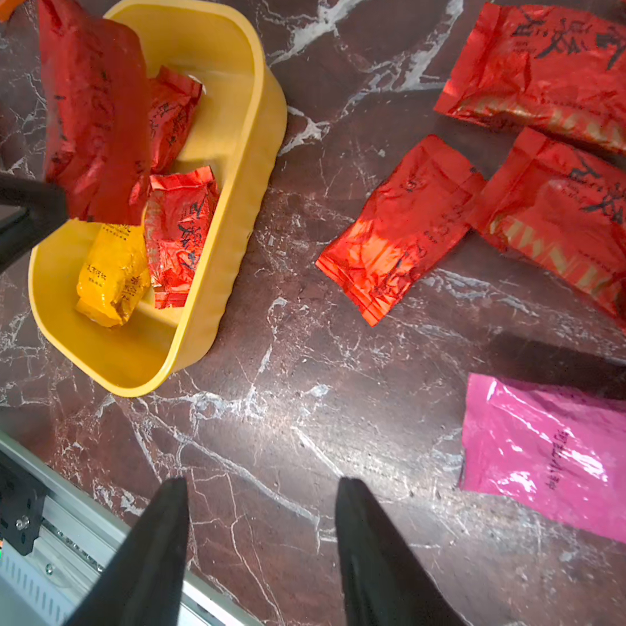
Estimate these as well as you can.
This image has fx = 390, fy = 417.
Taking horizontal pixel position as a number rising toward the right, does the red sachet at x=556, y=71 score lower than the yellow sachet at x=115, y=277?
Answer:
no
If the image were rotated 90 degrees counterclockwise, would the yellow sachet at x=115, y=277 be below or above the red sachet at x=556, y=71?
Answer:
below
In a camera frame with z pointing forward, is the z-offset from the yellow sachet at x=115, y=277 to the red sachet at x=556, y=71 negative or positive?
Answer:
negative
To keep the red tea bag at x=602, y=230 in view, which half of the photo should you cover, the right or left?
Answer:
left
